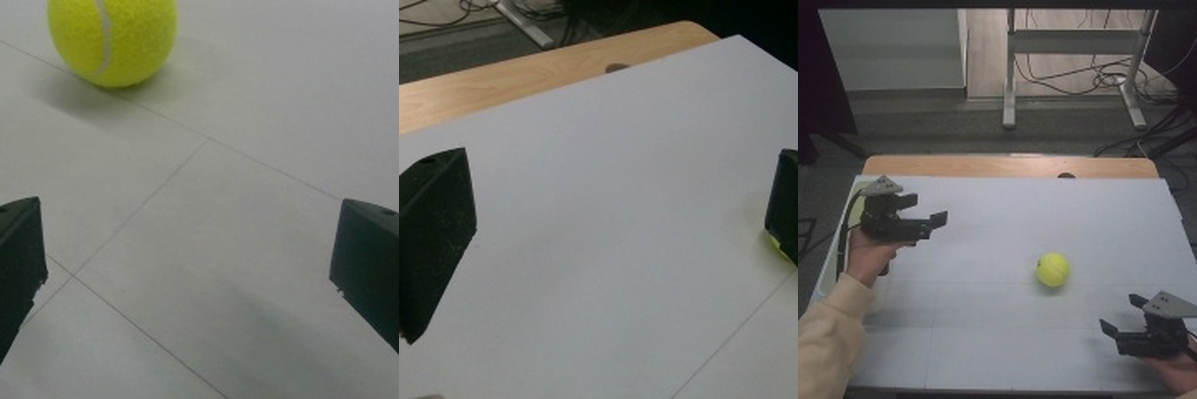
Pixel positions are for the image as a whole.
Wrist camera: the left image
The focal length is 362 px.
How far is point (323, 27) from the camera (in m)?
0.24
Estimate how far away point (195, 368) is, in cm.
11.5
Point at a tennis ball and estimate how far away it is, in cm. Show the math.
Position in the image: (112, 39)
Opposite edges: (53, 44), (173, 44)
Apparent size = 173 - 53 = 120 px
Actual size: about 5.9 cm
Distance from the camera = focal length * actual size / apparent size = 362 * 5.9 / 120 = 17.8 cm
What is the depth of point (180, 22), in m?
0.25
